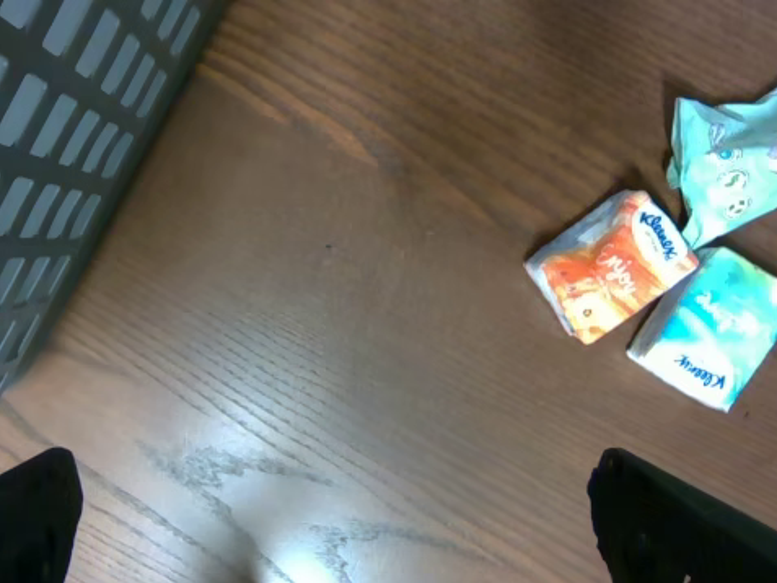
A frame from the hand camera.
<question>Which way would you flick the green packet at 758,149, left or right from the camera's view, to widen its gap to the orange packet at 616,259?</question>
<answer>Right</answer>
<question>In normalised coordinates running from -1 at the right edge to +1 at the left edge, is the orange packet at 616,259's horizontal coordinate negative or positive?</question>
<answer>Negative</answer>
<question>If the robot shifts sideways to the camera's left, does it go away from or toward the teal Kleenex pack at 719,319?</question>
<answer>Away from</answer>
